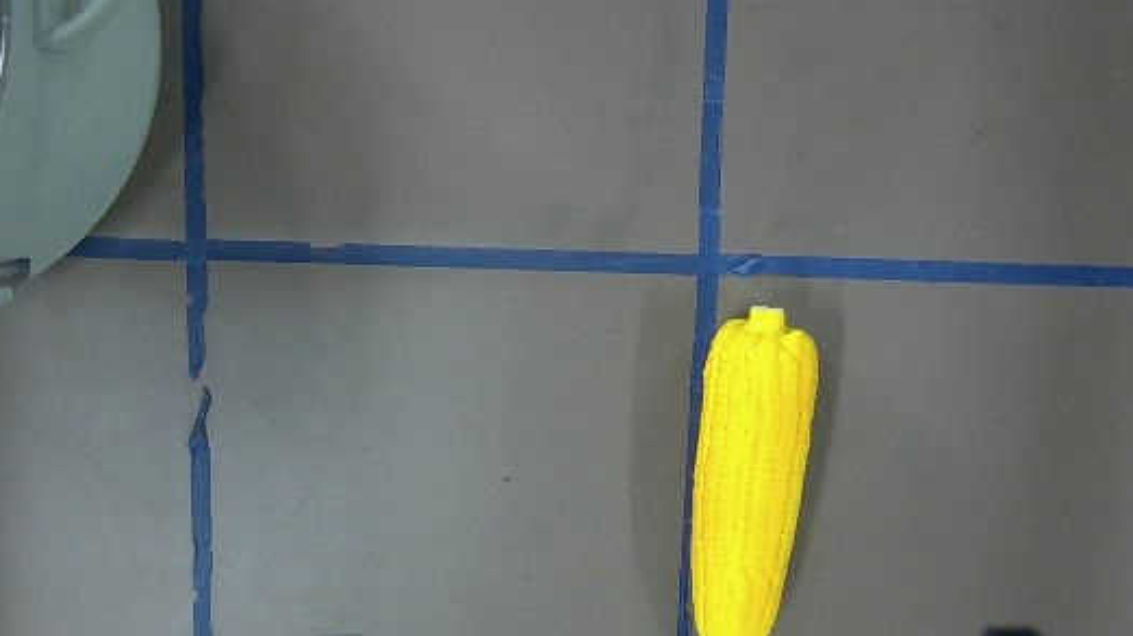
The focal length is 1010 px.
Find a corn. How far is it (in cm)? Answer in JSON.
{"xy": [754, 495], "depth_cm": 44.3}
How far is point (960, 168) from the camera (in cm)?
46.3
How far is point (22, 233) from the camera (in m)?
0.39
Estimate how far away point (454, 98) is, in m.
0.46
